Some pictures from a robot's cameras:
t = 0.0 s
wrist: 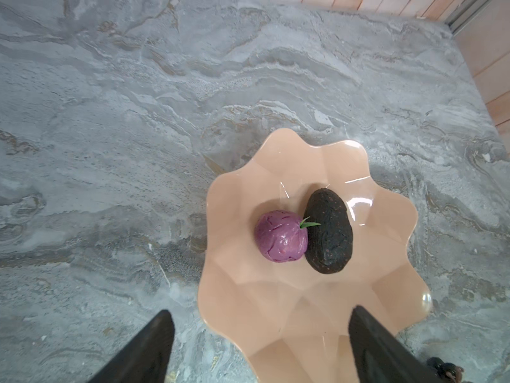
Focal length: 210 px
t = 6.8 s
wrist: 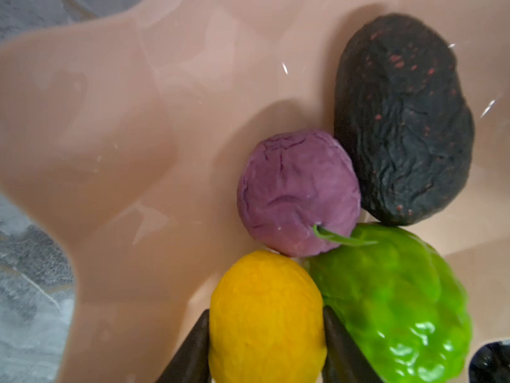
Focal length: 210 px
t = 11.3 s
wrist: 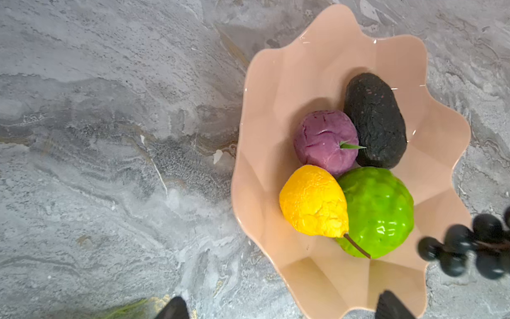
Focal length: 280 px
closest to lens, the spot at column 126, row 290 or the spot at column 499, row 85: The spot at column 126, row 290.
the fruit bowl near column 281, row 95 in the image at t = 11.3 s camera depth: 24.7 centimeters.
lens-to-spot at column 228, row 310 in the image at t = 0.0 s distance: 18.8 centimeters.
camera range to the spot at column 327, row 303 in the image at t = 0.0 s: 24.9 centimeters.
